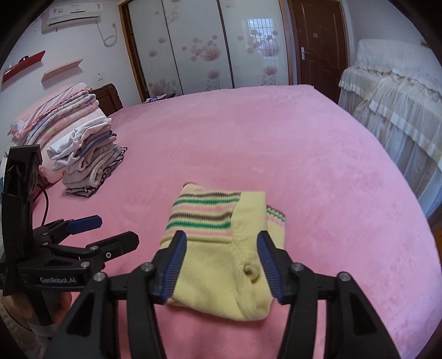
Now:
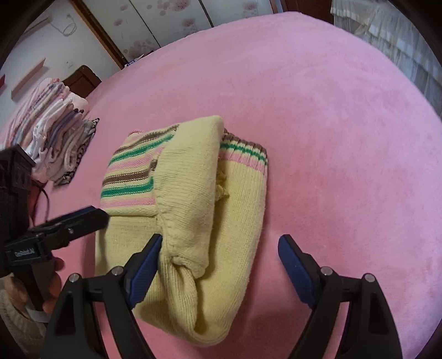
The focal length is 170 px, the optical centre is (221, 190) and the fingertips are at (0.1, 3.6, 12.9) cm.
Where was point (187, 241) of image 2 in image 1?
[255, 256]
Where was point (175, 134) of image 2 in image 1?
[240, 198]
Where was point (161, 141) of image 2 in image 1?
[230, 200]
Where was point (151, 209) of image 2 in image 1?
[228, 238]
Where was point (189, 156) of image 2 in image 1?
[254, 214]
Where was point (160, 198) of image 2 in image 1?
[237, 233]
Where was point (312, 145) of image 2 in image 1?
[311, 215]
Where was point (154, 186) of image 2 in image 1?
[232, 226]
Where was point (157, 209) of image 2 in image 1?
[234, 239]
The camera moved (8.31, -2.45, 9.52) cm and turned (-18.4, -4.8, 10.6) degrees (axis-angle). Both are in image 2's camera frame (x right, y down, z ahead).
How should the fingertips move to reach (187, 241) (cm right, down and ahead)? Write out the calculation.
Same point in image 1: (255, 256)
Lens distortion: too large to triangulate
Estimated depth ≈ 10.5 cm
Right of the camera ≈ -2.2 cm
Down from the camera ≈ 3.4 cm
Offset = (right, down, depth) − fingertips = (-2.2, 3.4, 10.5) − (0.1, 3.6, 12.9) = (-2.3, -0.2, -2.4) cm
Between the fingers? maybe
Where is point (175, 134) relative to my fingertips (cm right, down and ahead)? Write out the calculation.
Same point in image 1: (240, 198)
Lens distortion: small
Without the rotation = (240, 198) rotated by (18.4, 4.8, -10.6) degrees = (252, 137)
Parallax in x = 252 − 175 = 77 px
Pixels from centre = 252 − 221 = 31 px
Depth = (focal length × move right − pixels from centre × move ahead) / parallax = (170 × 8.31 − 31 × 9.52) / 77 = (1412.7 − 295.12) / 77 = 1117.58 / 77 = 14.5 cm
Right of the camera ≈ -4.3 cm
Down from the camera ≈ -5.1 cm
Offset = (right, down, depth) − fingertips = (-4.3, -5.1, 14.5) − (0.1, 3.6, 12.9) = (-4.4, -8.7, 1.6) cm
Between the fingers? no
